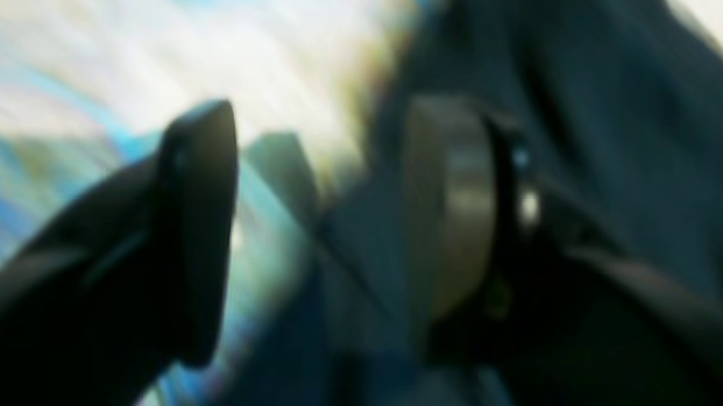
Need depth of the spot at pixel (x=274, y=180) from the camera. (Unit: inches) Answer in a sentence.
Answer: The depth is 7.6in.
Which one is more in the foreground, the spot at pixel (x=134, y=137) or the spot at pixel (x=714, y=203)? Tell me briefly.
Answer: The spot at pixel (x=134, y=137).
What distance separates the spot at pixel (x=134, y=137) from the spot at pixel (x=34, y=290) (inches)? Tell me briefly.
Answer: Roughly 4.8in.
